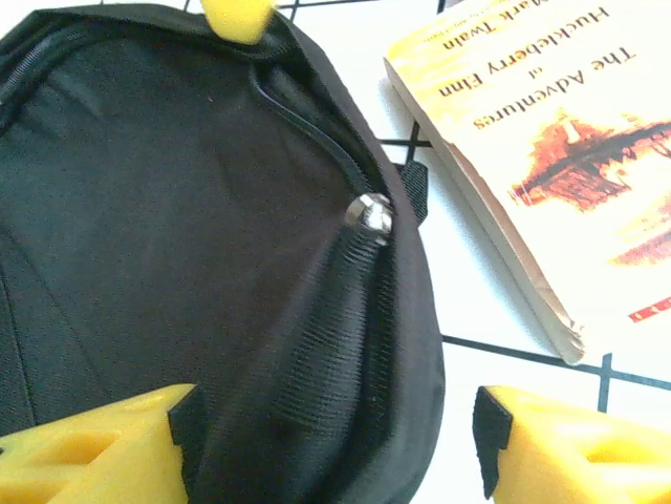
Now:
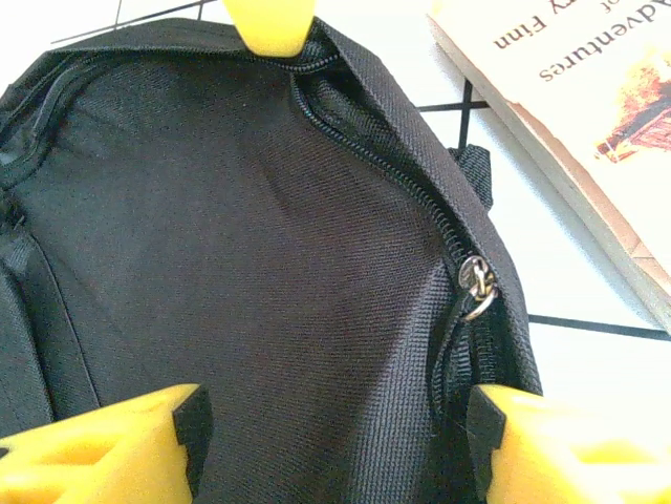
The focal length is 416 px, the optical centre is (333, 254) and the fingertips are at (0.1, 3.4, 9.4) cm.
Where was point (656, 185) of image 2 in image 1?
[559, 227]
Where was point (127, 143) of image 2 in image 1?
[90, 123]
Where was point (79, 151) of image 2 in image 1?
[40, 128]
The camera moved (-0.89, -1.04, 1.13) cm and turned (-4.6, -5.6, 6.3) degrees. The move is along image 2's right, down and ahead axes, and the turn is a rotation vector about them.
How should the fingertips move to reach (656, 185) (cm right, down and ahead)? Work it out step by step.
Match in image 1: (559, 227)
Lens distortion: small
Without the rotation = (559, 227) rotated by (4.6, 5.6, -6.3) degrees = (611, 162)
Shift in x = 611 − 656 = -45 px
Pixels from centre = 611 − 333 = 278 px
Depth = (focal length × move right − pixels from centre × move ahead) ÷ shift = (416 × (-0.89) − 278 × 1.13) ÷ (-45) = (-370.24 − 314.14) ÷ (-45) = -684.38 ÷ (-45) = 15.2 cm
Right of the camera ≈ 12.0 cm
Down from the camera ≈ -2.6 cm
From the fingertips = (right, down, depth) − fingertips = (12.0, -2.6, 15.2) − (0.1, 3.4, 9.4) = (11.9, -6.0, 5.8) cm
Between the fingers? no
